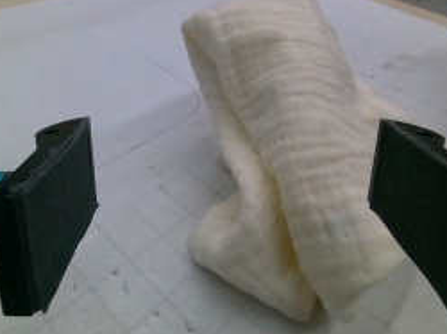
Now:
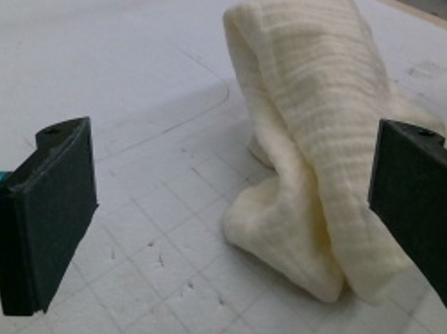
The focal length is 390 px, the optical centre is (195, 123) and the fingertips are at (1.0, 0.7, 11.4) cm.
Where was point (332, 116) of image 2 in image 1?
[292, 127]
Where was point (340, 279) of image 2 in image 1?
[311, 296]
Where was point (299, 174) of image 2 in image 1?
[262, 189]
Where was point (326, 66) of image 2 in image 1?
[285, 74]
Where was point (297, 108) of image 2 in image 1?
[259, 119]
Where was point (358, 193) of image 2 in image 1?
[321, 207]
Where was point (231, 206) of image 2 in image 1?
[199, 224]
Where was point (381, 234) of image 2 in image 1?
[346, 249]
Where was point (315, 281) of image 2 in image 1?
[285, 300]
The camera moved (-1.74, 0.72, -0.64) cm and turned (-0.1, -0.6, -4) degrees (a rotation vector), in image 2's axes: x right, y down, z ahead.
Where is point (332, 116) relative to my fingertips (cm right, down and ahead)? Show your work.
Match in image 1: (292, 127)
Lens distortion: small
Corrected for the turn = (292, 127) rotated by (0.1, 0.6, 4) degrees = (296, 133)
Disparity in x = 296 - 332 = -36 px
Pixels from centre = 296 - 195 = 101 px
Depth = (focal length · move right - pixels from centre · move ahead) / disparity = (390 · (-1.74) - 101 · (-0.64)) / (-36) = (-678.6 - (-64.64)) / (-36) = -613.96 / (-36) = 17.1 cm
Right of the camera = (x - centre x) · depth / focal length = (332 - 195) · 17.1 / 390 = 6.0 cm
Down from the camera = (y - centre y) · depth / focal length = (116 - 123) · 17.1 / 390 = -0.3 cm
From the fingertips = (right, down, depth) - fingertips = (6.0, -0.3, 17.1) - (1.0, 0.7, 11.4) = (5.0, -1.0, 5.7) cm
Between the fingers? no
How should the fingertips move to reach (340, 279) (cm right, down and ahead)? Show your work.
Match in image 1: (311, 296)
Lens distortion: small
Corrected for the turn = (311, 296) rotated by (0.1, 0.6, 4) degrees = (303, 304)
Disparity in x = 303 - 340 = -37 px
Pixels from centre = 303 - 195 = 108 px
Depth = (focal length · move right - pixels from centre · move ahead) / disparity = (390 · (-1.74) - 108 · (-0.64)) / (-37) = (-678.6 - (-69.12)) / (-37) = -609.48 / (-37) = 16.5 cm
Right of the camera = (x - centre x) · depth / focal length = (340 - 195) · 16.5 / 390 = 6.1 cm
Down from the camera = (y - centre y) · depth / focal length = (279 - 123) · 16.5 / 390 = 6.6 cm
From the fingertips = (right, down, depth) - fingertips = (6.1, 6.6, 16.5) - (1.0, 0.7, 11.4) = (5.1, 5.9, 5.1) cm
Between the fingers? no
